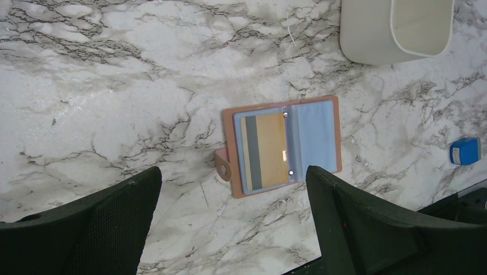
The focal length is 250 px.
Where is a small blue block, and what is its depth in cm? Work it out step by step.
Pixel: (466, 152)
Opposite edges: (465, 137), (465, 165)
Span in pixels = 165 − 137 = 28 px
Real span ≈ 4.9 cm
Depth = focal length × real span ÷ span in pixels = 250 × 4.9 ÷ 28 = 43.8 cm
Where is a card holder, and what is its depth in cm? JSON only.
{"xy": [282, 146], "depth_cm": 29.7}
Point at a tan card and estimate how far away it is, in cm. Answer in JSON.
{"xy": [265, 150], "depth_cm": 29.0}
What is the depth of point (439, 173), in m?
0.437
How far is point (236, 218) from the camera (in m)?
0.294
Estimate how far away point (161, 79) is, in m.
0.249
